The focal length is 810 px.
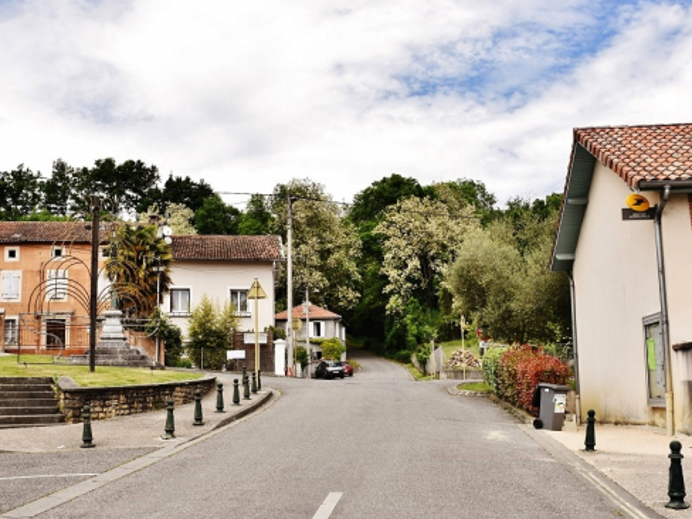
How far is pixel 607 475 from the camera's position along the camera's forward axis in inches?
436

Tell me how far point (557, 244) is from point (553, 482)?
13.9m

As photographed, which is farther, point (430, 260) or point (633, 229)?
point (430, 260)

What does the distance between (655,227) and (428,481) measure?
26.9 ft

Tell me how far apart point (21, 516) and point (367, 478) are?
4.28 meters

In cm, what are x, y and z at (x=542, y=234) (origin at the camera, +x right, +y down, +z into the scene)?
(904, -113, 3775)

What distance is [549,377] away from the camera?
22.0 meters

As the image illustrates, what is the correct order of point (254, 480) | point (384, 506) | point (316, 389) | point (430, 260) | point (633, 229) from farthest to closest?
point (430, 260) → point (316, 389) → point (633, 229) → point (254, 480) → point (384, 506)

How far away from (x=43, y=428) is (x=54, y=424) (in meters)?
0.78

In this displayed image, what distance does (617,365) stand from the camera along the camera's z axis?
19.8 m

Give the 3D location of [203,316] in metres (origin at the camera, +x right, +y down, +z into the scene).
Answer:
(-8.22, 3.32, 46.34)

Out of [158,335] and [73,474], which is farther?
[158,335]

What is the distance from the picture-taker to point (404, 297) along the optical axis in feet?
214

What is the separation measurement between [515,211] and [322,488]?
58.0m

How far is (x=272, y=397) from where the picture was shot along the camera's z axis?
2739 centimetres

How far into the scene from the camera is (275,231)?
71.7 metres

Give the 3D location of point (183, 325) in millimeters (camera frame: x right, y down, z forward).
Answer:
(-9942, 4041, 49129)

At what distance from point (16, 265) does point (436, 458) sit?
39865 millimetres

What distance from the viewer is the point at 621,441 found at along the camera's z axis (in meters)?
15.2

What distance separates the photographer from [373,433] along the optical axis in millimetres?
16137

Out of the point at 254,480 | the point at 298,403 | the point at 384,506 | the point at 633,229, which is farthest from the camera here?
the point at 298,403

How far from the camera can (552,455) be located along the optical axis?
1353cm

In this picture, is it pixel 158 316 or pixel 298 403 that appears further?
pixel 158 316
